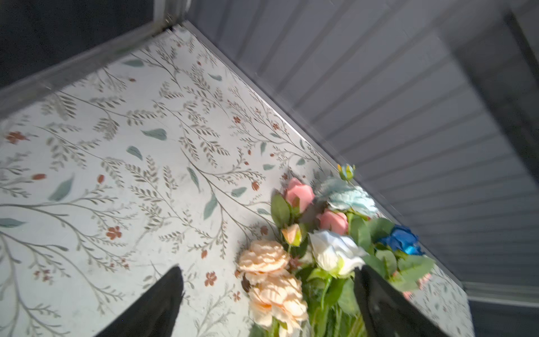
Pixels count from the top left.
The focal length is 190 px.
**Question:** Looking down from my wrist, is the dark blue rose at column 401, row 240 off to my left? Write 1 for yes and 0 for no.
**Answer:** 0

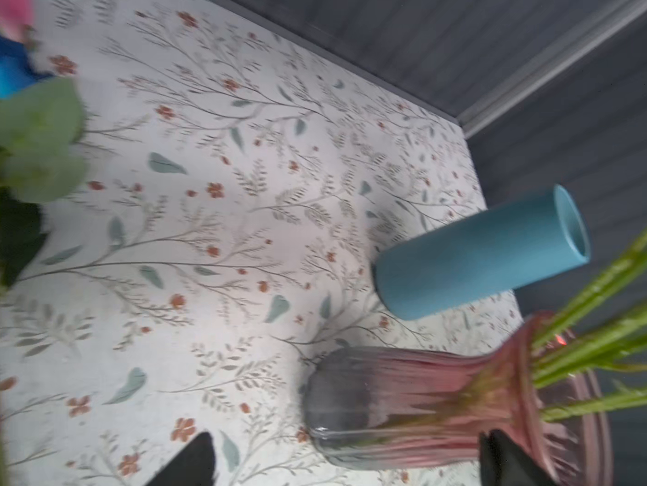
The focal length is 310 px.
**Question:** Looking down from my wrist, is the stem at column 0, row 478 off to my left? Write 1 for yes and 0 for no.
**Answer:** 1

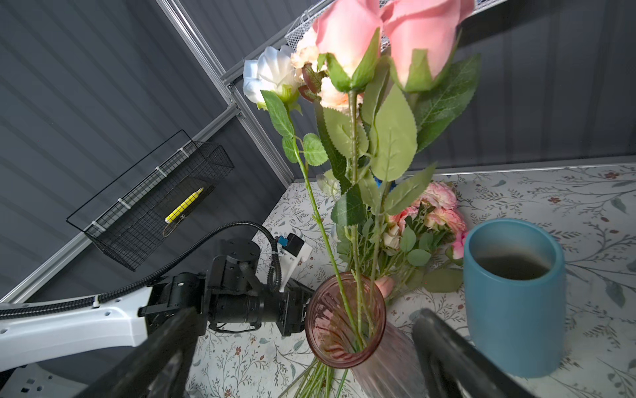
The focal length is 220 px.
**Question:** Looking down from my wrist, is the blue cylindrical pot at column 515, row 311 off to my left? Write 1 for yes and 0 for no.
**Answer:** 0

